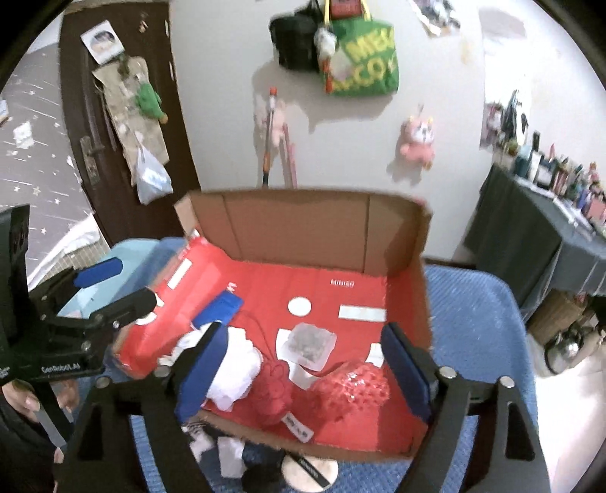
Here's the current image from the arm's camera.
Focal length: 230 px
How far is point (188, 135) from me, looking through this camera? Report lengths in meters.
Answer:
1.267
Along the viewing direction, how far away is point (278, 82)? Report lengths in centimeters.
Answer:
91.7
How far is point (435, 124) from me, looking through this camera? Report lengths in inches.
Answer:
32.5
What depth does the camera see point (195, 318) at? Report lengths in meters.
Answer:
0.307
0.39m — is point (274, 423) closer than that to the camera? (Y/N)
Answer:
Y.
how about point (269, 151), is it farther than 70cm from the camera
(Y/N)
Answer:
Y.
